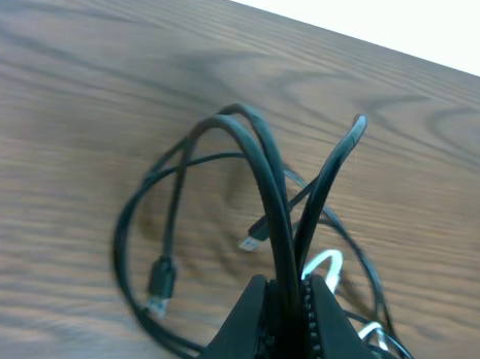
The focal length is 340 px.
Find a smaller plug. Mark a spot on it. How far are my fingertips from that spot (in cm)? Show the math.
Where the fingertips would meet: at (285, 294), depth ≈ 9.5 cm
Smaller plug: at (163, 271), depth ≈ 26.1 cm
Ahead = object depth − fingertip depth = 26.1 − 9.5 = 16.6 cm
Right of the fingertips ≈ -9.7 cm
Down from the fingertips ≈ 4.1 cm
Straight-line distance = √(ahead² + right² + down²) = √(16.6² + (-9.7)² + 4.1²) = 19.7 cm
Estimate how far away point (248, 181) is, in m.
0.312
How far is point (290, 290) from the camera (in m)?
0.084
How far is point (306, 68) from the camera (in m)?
0.382
